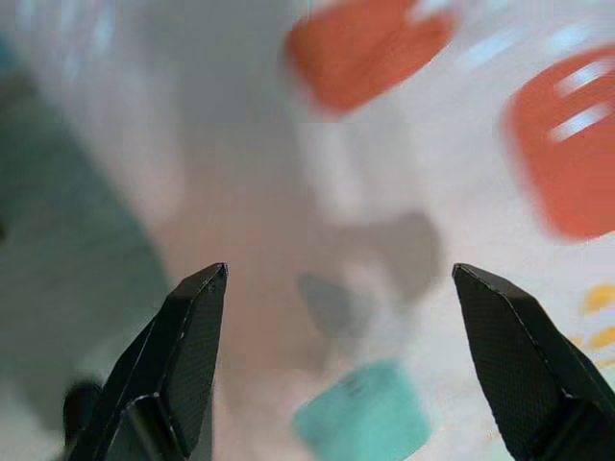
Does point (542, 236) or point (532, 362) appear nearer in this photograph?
point (532, 362)

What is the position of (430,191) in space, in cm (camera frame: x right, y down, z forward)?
(4.1, -1.1, 13.0)

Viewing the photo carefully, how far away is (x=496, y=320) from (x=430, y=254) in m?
0.047

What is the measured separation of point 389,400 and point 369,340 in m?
0.025

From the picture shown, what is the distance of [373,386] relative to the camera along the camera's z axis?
0.465 ft

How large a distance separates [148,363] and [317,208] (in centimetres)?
7.6

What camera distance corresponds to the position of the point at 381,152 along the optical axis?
128 millimetres

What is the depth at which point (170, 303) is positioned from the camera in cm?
8.5

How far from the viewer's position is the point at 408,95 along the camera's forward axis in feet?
0.405

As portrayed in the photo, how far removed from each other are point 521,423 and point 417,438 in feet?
0.251

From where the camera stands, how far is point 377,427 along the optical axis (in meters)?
0.143

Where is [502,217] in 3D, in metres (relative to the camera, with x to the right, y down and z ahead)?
(0.064, -0.002, 0.129)

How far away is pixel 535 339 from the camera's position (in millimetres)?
76

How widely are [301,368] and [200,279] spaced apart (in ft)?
0.198

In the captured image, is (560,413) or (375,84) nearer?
(560,413)

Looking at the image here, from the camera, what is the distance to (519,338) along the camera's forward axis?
0.080m

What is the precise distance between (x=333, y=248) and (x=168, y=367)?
75mm

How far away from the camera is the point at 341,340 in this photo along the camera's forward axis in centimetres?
13.9

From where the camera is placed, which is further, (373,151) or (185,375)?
(373,151)

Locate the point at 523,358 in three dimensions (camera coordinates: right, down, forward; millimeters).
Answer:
(43, 27, 78)

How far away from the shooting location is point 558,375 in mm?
69
